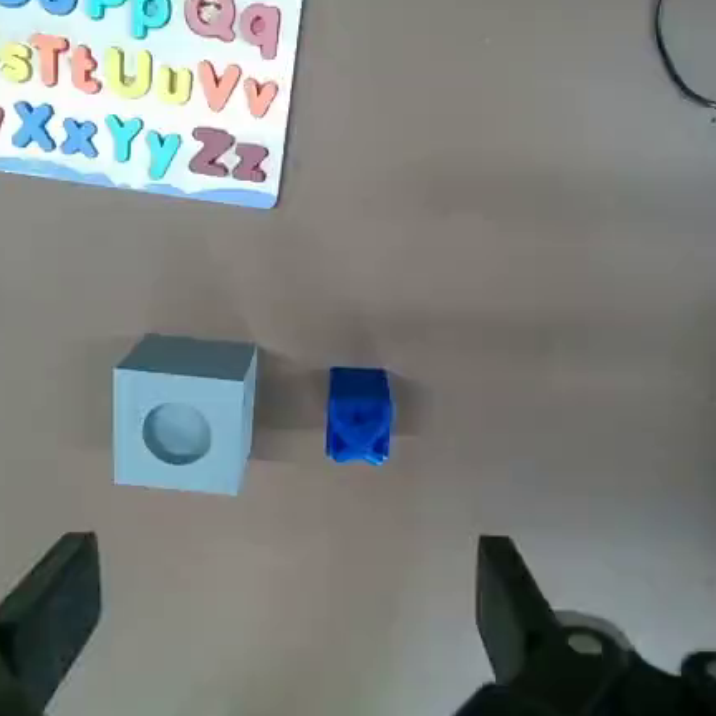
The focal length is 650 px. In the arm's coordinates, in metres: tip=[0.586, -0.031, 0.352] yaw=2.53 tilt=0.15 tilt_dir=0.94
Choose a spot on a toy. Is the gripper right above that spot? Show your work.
Toy: pixel (357, 415)
Going straight down, the gripper lands at: (323, 275)
Error right in the picture ≈ 0.025 m
Error up in the picture ≈ -0.088 m
Picture right, in the arm's axes = (cos(yaw), sin(yaw)) = (cos(2.53), sin(2.53)) = (-0.819, 0.574)
Picture up, in the arm's axes = (-sin(yaw), cos(yaw)) = (-0.574, -0.819)
Move = error right × picture right + error up × picture up = 0.025 × (-0.819, 0.574) + (-0.088) × (-0.574, -0.819) = (0.030, 0.086) m
Goal = tip + move = (0.586, -0.031) + (0.030, 0.086) = (0.616, 0.055) m
Length of the move = √(0.030² + 0.086²) = 0.091 m
Lined up (within 0.02 m)? 0.091 ≥ 0.02, so no
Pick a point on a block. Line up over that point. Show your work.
Block: pixel (184, 438)
Going straight down, the gripper lands at: (323, 275)
Error right in the picture ≈ -0.101 m
Error up in the picture ≈ -0.109 m
Picture right, in the arm's axes = (cos(yaw), sin(yaw)) = (cos(2.53), sin(2.53)) = (-0.819, 0.574)
Picture up, in the arm's axes = (-sin(yaw), cos(yaw)) = (-0.574, -0.819)
Move = error right × picture right + error up × picture up = -0.101 × (-0.819, 0.574) + (-0.109) × (-0.574, -0.819) = (0.145, 0.031) m
Goal = tip + move = (0.586, -0.031) + (0.145, 0.031) = (0.731, 0.000) m
Length of the move = √(0.145² + 0.031²) = 0.148 m
Lined up before the move (within 0.02 m)? 0.148 ≥ 0.02, so no
